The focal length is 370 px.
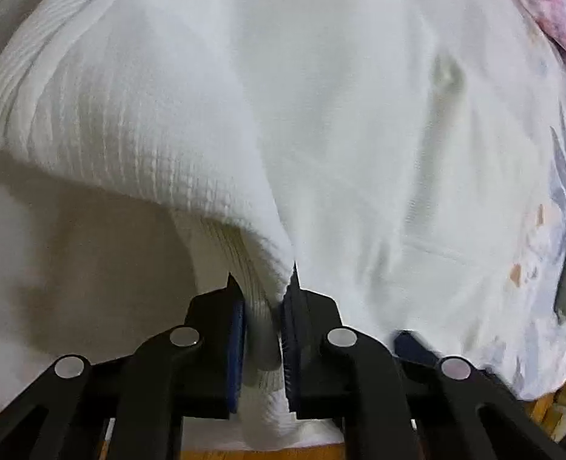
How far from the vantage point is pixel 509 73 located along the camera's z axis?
0.474 m

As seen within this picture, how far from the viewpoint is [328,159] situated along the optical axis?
262 mm

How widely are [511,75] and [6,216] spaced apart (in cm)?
65.6

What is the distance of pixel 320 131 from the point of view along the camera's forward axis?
254 millimetres

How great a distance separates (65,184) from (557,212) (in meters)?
0.871

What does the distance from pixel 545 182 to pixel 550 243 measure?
0.143 metres

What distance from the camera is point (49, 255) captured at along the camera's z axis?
0.191m

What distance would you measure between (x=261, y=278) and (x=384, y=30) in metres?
0.254

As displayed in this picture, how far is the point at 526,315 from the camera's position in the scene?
61.5 cm

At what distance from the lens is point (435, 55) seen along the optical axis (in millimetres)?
317

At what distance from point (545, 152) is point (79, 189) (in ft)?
2.513

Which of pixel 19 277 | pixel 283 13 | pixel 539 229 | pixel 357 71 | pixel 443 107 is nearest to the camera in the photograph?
pixel 19 277

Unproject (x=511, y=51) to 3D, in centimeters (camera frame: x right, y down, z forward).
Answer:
(38.9, -27.6, 48.3)

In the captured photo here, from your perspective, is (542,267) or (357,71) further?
(542,267)

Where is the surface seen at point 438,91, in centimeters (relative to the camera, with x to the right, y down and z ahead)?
(15.0, -12.7, 31.6)

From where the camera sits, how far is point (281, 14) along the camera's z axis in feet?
0.713

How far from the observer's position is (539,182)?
0.576m

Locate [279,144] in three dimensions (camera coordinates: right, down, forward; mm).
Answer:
(-2, -56, 238)

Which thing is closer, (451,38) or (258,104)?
(258,104)

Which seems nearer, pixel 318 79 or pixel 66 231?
pixel 66 231

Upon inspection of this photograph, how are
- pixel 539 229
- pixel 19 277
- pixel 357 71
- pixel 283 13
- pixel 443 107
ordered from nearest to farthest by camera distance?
pixel 19 277 < pixel 283 13 < pixel 357 71 < pixel 443 107 < pixel 539 229

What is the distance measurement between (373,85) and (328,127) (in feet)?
0.183

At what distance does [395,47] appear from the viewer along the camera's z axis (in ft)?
0.911
